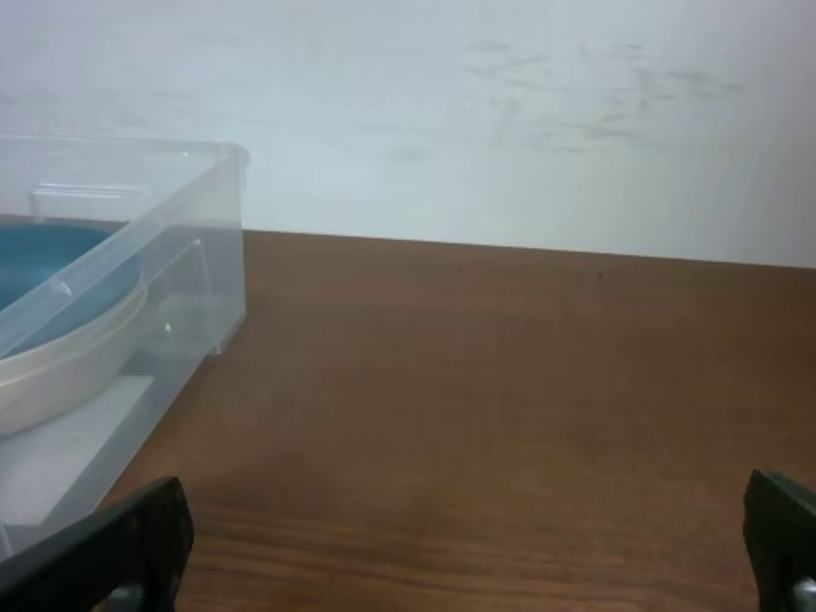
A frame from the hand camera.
> Quick one: depth of the container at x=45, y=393? Tell me briefly.
Measured from the camera, the container is 29.8 cm away.
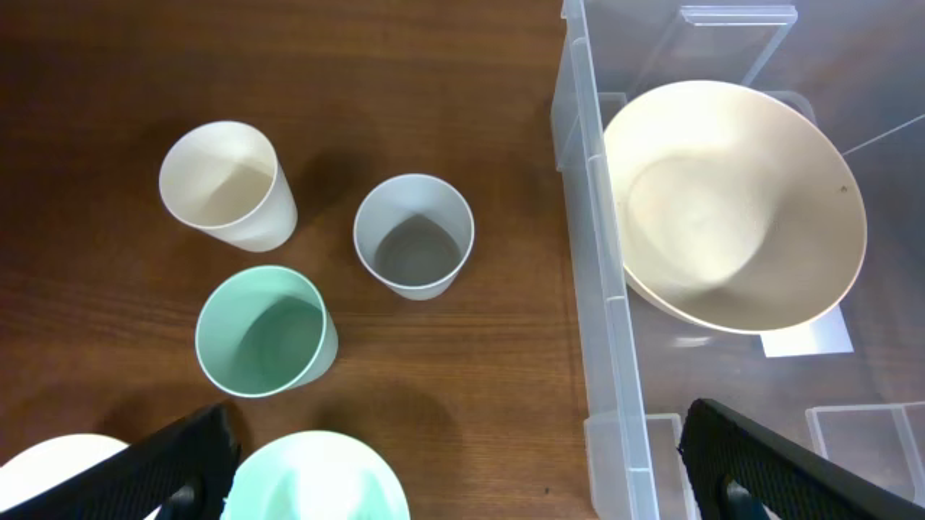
> Quick one: depth of the white cup at x=226, y=195? Use a full sentence.
Measured from the camera, the white cup at x=226, y=195 is 35.8 cm away.
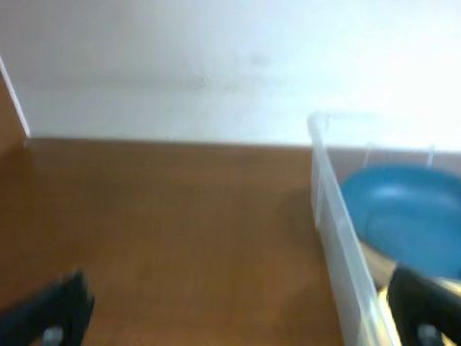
> Quick one: depth of the blue bowl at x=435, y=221? Use a full sentence.
Measured from the camera, the blue bowl is 39.8 cm away.
